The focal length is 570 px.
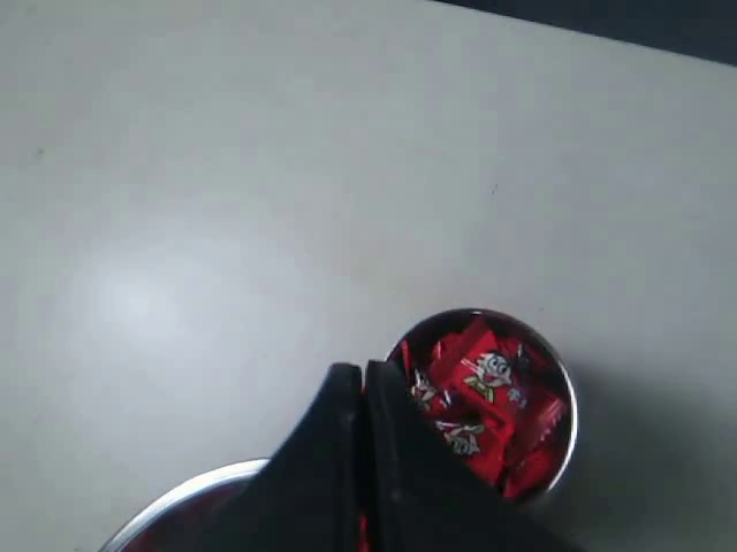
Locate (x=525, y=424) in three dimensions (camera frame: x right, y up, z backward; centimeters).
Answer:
(4.9, -5.4, -17.7)

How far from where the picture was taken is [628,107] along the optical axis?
0.284 meters

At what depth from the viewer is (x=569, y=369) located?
9.83 inches

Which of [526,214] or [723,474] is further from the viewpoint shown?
[526,214]

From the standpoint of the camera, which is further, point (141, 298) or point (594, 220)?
point (141, 298)

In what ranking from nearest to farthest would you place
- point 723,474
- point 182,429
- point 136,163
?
point 723,474 → point 182,429 → point 136,163

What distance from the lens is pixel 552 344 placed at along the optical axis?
0.839 ft

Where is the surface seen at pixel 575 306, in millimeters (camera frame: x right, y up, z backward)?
(94, -25, -258)

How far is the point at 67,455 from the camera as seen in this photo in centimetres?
31.9

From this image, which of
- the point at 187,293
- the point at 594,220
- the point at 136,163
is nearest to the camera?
the point at 594,220

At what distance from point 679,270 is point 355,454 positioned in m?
0.216

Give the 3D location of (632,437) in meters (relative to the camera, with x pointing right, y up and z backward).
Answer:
(0.108, -0.076, -0.233)

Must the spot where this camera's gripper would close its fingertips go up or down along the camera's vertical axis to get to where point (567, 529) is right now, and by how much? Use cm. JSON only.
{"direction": "down", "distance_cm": 7.9}

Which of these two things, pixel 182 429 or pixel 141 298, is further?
pixel 141 298

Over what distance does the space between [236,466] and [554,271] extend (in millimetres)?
168

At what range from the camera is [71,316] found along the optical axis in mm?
354

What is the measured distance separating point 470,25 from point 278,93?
0.125 meters

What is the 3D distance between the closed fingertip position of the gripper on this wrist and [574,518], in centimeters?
15.6

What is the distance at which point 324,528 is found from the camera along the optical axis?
62 millimetres

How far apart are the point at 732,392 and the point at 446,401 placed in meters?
0.126

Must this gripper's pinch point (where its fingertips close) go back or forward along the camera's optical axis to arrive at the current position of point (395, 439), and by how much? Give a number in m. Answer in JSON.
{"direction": "back", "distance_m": 0.035}

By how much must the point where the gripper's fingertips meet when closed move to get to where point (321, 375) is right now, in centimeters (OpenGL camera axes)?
(-2.2, -3.1, -16.6)

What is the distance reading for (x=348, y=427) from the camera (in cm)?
8.8

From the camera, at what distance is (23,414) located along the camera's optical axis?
0.339 m

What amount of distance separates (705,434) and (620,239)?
0.087 m

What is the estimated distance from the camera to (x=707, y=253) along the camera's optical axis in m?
0.248

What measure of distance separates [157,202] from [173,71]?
0.104 metres
